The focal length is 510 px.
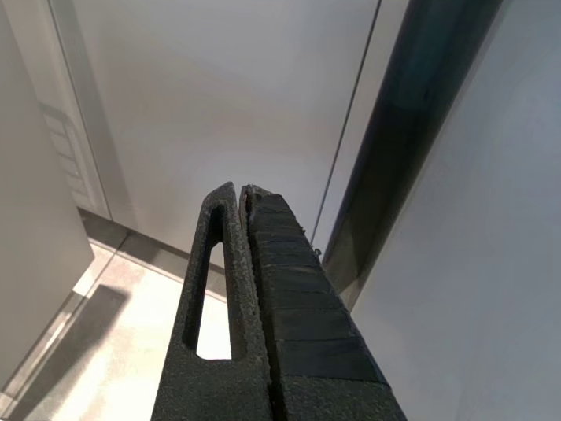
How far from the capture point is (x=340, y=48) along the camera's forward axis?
396 mm

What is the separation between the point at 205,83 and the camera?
1.543 feet

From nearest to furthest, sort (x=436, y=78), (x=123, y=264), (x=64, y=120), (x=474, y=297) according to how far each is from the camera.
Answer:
(x=436, y=78) < (x=474, y=297) < (x=64, y=120) < (x=123, y=264)

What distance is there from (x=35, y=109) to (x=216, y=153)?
0.630ft

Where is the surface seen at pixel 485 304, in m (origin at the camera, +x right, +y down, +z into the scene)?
(0.169, 0.079, 0.452)

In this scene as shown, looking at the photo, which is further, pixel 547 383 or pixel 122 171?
pixel 122 171

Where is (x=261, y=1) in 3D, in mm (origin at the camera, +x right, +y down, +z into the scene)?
(-15, -158, 389)

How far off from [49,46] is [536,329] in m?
0.54

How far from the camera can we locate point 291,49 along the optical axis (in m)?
0.41

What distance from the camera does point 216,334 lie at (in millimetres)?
828

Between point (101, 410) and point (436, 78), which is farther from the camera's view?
point (101, 410)

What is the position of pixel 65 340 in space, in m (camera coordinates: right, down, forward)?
(-0.337, 0.205, 0.753)

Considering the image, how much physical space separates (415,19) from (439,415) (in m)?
0.48

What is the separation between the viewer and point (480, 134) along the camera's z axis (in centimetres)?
33.4

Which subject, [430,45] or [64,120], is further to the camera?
[64,120]

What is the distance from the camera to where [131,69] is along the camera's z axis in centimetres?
49.9

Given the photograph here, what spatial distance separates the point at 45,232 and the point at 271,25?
0.38 meters

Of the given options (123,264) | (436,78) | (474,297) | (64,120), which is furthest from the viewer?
(123,264)

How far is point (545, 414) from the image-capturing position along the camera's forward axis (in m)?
0.54

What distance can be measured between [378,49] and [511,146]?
0.12m

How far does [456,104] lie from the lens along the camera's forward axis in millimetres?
325

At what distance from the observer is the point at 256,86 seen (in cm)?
45.0
